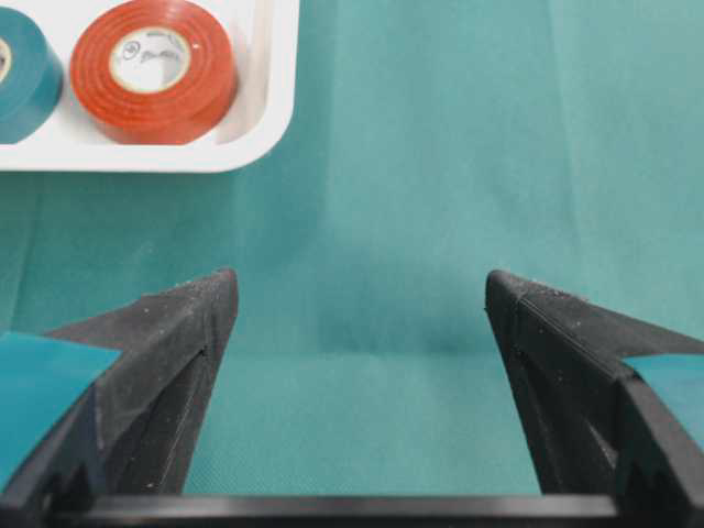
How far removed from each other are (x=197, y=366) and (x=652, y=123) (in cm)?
26.8

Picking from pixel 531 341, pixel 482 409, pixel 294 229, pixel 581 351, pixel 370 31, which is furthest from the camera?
pixel 370 31

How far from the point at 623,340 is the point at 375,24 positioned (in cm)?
27.5

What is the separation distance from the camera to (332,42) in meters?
0.35

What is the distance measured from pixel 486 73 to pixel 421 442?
17.9 centimetres

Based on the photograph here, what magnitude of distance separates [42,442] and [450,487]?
20.3 cm

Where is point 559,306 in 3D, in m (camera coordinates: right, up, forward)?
(0.041, -0.009, 0.132)

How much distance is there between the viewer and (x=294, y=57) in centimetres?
29.6

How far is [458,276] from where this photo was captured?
0.30 m

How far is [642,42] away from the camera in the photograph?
0.34m

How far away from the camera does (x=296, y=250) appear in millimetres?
304

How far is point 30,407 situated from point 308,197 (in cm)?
23.0

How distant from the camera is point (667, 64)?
340 millimetres

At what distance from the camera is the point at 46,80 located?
1.051ft

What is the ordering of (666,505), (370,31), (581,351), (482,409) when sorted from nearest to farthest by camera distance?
(666,505)
(581,351)
(482,409)
(370,31)

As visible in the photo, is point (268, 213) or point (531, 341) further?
point (268, 213)

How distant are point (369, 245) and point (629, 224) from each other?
0.12 metres

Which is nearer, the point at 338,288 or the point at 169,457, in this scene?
the point at 169,457

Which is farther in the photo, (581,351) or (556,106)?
(556,106)

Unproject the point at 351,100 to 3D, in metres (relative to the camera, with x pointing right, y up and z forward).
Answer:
(0.005, 0.076, 0.334)

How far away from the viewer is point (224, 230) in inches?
12.14

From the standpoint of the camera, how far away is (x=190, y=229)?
1.013ft

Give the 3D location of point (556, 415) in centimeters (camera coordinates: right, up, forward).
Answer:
(4.1, -3.0, 13.3)
